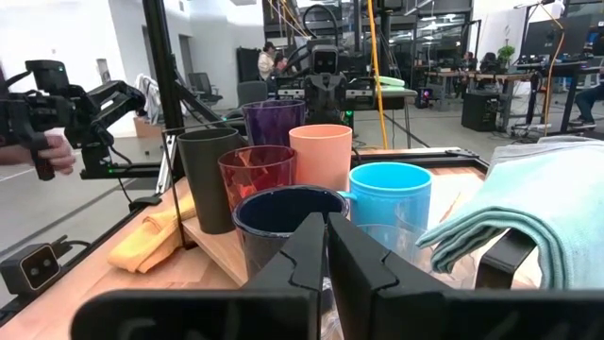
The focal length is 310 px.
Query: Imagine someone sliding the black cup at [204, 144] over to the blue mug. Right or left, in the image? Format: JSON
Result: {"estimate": "right"}
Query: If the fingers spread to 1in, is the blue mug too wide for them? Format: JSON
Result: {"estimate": true}
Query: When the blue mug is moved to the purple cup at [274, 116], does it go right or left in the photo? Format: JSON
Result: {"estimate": "left"}
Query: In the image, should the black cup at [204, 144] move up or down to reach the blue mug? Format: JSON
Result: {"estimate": "down"}
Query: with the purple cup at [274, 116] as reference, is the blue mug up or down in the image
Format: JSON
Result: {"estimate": "down"}
